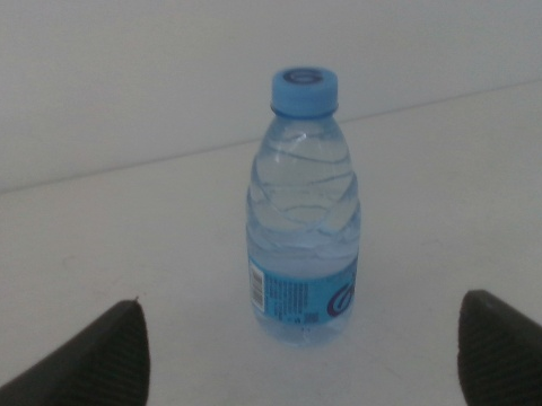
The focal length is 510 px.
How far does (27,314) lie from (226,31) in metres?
0.280

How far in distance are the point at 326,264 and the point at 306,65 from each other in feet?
0.933

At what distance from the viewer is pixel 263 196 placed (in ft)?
0.837

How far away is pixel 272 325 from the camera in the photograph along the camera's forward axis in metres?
0.302

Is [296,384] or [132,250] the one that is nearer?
[296,384]

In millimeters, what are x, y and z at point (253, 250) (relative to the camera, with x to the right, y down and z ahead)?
(-9, 26, 276)

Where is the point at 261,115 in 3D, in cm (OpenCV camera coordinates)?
(-1.0, -8.9, 51.8)

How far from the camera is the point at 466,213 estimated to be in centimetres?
41.8

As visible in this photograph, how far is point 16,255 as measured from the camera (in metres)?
0.399

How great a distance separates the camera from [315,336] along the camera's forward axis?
1.013 feet

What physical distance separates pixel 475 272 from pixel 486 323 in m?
0.283

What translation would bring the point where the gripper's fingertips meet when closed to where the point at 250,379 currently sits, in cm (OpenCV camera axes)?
(-2.0, 7.4, 18.0)

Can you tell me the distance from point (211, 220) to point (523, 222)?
0.828 ft

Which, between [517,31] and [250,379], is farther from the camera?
[517,31]

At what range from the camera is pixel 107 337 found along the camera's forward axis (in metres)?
0.098

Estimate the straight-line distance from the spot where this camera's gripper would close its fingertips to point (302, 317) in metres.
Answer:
0.179

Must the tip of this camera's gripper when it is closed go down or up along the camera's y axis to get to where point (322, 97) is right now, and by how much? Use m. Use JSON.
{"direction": "up", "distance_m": 0.077}

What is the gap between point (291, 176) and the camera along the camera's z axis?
248mm

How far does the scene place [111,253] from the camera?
0.395 m

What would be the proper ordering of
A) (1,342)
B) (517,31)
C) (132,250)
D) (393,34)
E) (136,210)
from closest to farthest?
(1,342)
(132,250)
(136,210)
(393,34)
(517,31)

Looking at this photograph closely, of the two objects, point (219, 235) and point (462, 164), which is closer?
point (219, 235)

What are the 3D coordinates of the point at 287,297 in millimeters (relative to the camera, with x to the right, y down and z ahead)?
(9, 52, 283)

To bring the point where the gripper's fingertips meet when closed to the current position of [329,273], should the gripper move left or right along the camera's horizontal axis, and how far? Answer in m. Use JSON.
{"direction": "right", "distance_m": 0.024}

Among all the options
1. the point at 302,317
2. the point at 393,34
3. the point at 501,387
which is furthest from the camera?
the point at 393,34

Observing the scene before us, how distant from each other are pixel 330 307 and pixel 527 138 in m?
0.345

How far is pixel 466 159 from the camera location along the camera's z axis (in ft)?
1.602

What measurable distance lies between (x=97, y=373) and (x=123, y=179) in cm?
40.4
